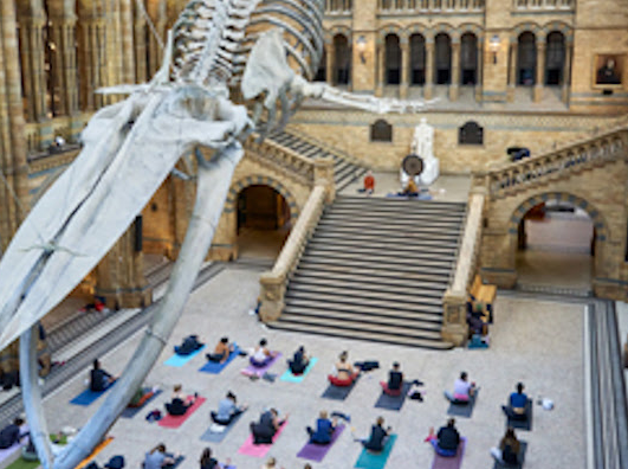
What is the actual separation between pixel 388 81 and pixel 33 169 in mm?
15668

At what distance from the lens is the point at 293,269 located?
21.1 m

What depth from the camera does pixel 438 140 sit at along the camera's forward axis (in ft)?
91.2

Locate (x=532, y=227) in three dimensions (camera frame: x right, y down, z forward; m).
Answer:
(9.03, -0.27, 30.73)

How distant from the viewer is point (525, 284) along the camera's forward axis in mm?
22932

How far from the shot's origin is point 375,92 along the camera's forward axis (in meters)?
28.4

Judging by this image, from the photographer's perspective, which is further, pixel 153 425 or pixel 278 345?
pixel 278 345

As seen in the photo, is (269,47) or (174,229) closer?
(269,47)

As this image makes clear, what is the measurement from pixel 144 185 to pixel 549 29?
22787mm

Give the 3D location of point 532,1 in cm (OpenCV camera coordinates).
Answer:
(771, -819, 2616)

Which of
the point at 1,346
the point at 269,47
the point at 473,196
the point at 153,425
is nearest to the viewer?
the point at 1,346

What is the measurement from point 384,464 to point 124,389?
321 inches

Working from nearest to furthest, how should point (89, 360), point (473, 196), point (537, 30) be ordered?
point (89, 360)
point (473, 196)
point (537, 30)

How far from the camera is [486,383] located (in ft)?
53.4

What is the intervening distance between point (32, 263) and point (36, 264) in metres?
0.03

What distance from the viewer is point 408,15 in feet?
90.7

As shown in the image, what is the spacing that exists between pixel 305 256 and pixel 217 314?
3186 mm

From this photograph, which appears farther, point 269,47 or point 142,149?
point 269,47

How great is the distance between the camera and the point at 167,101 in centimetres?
807

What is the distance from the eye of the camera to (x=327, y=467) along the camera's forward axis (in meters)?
13.1

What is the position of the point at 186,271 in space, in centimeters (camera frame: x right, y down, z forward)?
(-119, 35, 695)

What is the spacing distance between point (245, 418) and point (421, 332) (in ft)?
18.9

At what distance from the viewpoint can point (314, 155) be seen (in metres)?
27.7
